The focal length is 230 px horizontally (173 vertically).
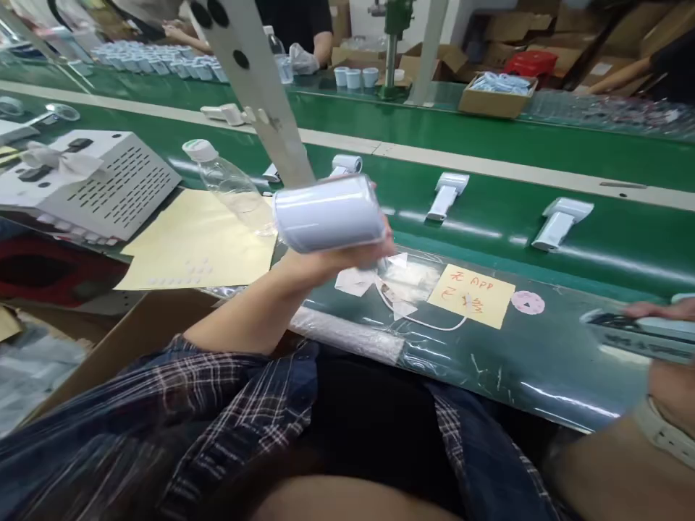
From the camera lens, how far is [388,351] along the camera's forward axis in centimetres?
33.5

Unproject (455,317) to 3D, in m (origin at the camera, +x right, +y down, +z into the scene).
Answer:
(0.174, 0.122, 0.354)

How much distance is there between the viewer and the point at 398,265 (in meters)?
0.408

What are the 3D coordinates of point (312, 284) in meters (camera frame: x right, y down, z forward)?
(-0.029, 0.027, 0.194)

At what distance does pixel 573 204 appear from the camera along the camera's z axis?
40.9 cm

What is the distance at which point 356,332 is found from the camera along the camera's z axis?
0.353 metres

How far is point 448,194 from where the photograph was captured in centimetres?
46.7

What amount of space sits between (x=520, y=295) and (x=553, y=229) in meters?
0.189

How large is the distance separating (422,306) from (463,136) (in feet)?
3.553

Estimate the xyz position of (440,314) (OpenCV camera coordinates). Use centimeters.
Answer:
(15.2, 11.5, 35.8)

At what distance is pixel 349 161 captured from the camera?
1.753 ft

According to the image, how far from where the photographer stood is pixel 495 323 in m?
0.342

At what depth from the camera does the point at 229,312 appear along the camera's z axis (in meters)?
0.243

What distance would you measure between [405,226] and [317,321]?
0.970ft

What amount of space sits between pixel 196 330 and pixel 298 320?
14.7 centimetres

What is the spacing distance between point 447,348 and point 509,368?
0.090 meters

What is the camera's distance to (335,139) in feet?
1.993
